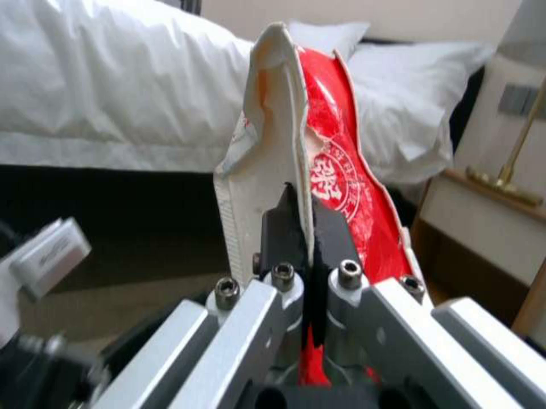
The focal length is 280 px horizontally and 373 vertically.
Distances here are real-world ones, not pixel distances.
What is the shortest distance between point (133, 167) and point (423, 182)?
98.0 cm

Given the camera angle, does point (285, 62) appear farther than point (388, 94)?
No

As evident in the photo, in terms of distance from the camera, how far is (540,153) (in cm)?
110.3

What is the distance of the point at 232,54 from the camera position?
1.857 ft

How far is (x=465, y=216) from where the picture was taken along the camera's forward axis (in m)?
0.96

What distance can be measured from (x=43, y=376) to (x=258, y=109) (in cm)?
16.5

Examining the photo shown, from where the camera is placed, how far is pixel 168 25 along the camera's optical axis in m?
0.49

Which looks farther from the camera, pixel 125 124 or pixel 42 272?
pixel 125 124

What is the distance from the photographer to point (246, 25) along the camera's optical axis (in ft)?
9.61

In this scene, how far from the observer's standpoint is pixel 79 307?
67.0 centimetres

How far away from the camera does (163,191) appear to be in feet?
2.01

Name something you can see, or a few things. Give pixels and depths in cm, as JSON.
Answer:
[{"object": "red snack packet", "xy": [335, 171], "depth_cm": 14.6}]

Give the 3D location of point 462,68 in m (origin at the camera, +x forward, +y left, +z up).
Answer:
(1.262, -0.866, 0.476)

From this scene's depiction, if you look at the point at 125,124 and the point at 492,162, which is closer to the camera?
the point at 125,124

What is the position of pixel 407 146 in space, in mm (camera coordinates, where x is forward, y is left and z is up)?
(925, -448, 150)

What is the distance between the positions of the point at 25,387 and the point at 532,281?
3.719ft

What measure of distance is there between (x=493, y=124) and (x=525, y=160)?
0.608ft

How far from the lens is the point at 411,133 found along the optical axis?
919 mm
